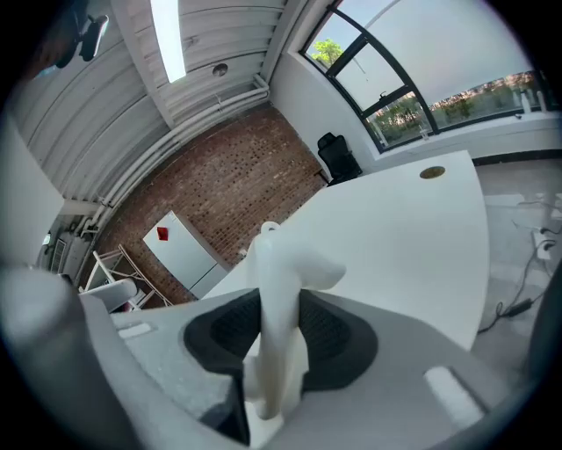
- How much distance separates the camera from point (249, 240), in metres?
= 2.21
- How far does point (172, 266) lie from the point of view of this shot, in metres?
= 1.27
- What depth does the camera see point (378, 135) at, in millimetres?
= 1540
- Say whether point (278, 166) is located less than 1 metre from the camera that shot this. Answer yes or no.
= No.
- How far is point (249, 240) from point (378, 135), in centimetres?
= 271
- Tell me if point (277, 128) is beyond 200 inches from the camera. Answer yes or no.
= No.
